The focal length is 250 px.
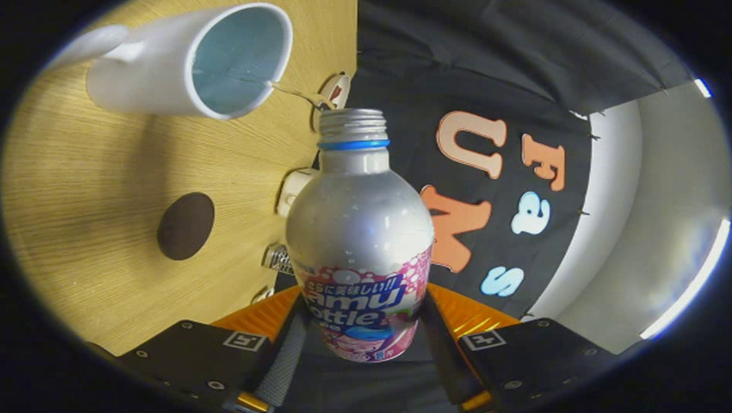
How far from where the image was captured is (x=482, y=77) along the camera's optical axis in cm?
72.0

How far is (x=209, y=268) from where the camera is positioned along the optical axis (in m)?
0.35

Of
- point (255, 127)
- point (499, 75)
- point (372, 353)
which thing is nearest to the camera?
point (372, 353)

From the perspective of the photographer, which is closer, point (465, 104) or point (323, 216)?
point (323, 216)

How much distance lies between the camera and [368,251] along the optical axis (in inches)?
3.39

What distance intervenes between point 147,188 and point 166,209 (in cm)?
4.9

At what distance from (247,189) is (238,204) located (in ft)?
0.11

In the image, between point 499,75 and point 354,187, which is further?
point 499,75

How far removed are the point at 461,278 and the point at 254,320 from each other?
916mm

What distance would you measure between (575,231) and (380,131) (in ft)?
4.01

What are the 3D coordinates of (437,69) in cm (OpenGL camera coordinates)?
(24.8, 53.2, -71.9)

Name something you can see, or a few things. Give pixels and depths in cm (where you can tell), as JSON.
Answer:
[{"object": "tipped bottle", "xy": [360, 248], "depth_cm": 8.6}, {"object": "cup", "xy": [198, 63]}, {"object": "worktop", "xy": [82, 178]}]

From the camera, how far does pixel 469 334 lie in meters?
0.08

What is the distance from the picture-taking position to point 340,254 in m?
0.09

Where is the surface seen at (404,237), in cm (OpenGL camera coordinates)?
(1.4, -1.3, -9.1)

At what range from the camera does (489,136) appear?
2.623 ft

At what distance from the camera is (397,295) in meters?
0.10

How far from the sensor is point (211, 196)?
30.0 cm
